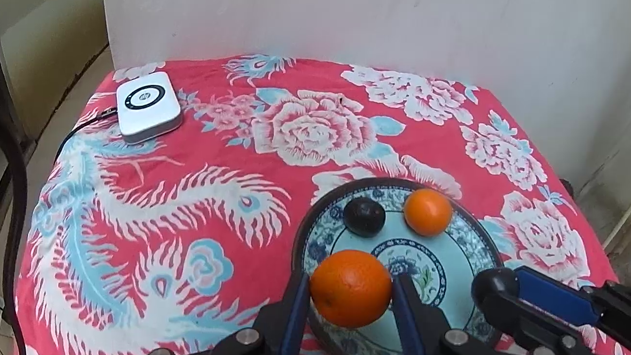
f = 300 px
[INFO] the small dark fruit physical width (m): 0.027
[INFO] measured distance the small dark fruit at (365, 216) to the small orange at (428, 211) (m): 0.044
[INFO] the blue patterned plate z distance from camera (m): 0.209
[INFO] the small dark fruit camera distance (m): 0.185
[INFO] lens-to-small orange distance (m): 0.193
